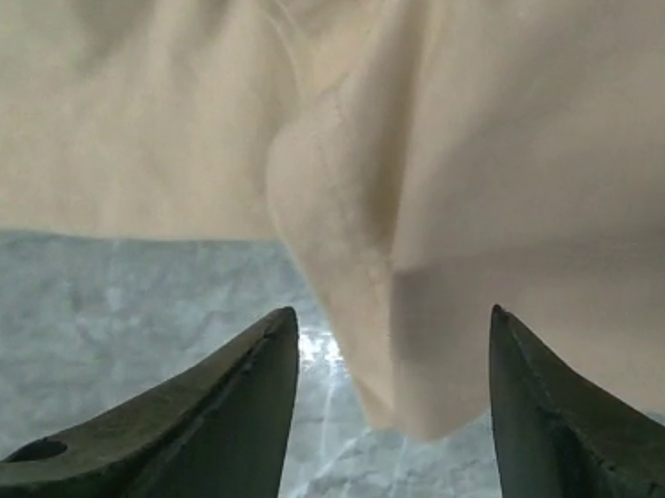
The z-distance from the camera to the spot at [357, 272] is 18 centimetres.
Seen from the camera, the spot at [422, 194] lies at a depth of 16 centimetres.
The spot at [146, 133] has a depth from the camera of 20 centimetres.
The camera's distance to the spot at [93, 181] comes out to 21 centimetres.
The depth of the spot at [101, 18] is 19 centimetres.
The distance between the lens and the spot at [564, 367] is 11 centimetres.
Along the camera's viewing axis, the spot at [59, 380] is 25 centimetres out.
